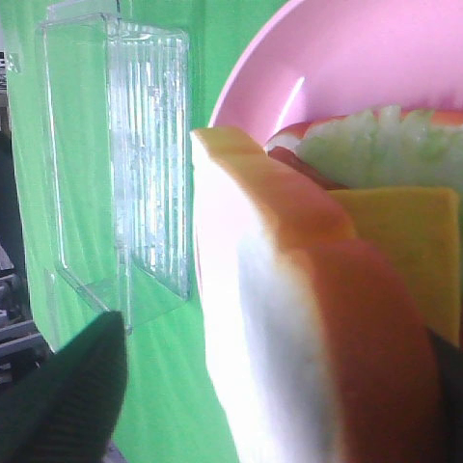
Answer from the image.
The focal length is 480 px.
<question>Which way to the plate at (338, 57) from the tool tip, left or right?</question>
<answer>right</answer>
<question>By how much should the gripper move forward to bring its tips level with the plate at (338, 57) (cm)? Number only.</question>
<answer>8.5</answer>
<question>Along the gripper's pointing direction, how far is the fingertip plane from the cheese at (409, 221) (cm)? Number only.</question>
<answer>0.8</answer>
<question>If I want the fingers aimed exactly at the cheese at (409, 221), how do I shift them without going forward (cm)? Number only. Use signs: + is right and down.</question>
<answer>(4.3, -2.8)</answer>
